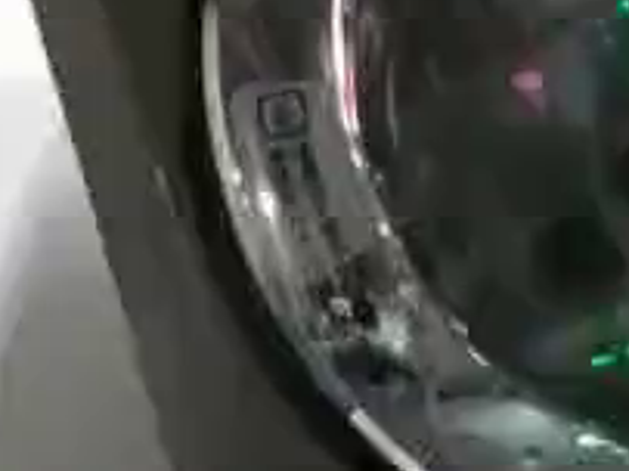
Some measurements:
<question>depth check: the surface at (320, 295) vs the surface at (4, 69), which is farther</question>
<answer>The surface at (4, 69).</answer>
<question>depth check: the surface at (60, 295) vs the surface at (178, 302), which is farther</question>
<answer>The surface at (60, 295).</answer>
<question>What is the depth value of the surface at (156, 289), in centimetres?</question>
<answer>Approximately 60.6 cm.</answer>
